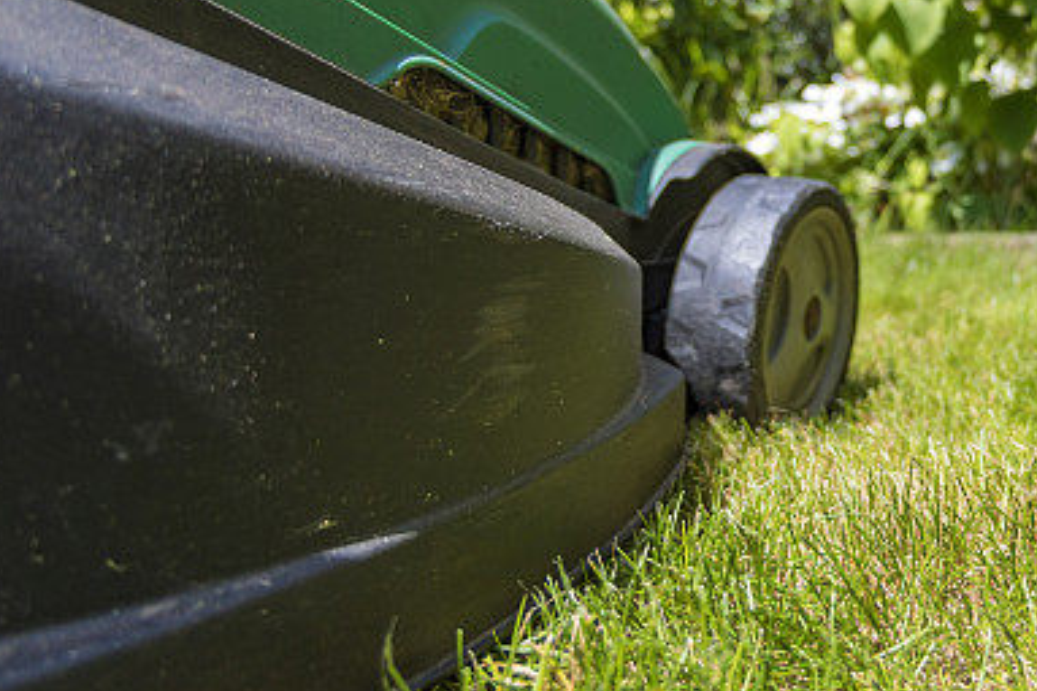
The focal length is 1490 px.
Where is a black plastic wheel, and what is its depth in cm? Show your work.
Position in the image: (764, 299)
Endpoints: (745, 415), (786, 177)
Apparent size = sqrt((786 - 745)^2 + (415 - 177)^2) = 242 px
Actual size ≈ 12.4 cm
Depth = focal length * actual size / apparent size = 1490 * 12.4 / 242 = 76.3 cm
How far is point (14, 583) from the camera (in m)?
0.430
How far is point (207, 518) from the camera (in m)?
0.458
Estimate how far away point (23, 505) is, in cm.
43.1
